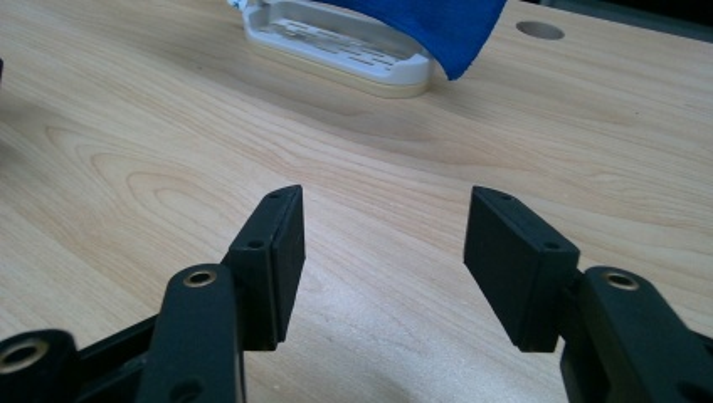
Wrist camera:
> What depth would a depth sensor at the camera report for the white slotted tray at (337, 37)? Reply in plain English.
Maybe 30.5 centimetres.
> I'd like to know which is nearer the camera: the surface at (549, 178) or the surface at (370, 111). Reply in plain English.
That would be the surface at (549, 178).
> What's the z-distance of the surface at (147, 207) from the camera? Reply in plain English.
Roughly 18.0 centimetres from the viewpoint.
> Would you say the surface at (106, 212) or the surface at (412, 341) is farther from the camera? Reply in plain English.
The surface at (106, 212), I'd say.
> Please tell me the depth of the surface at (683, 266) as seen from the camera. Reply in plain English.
It's 17.6 centimetres away.
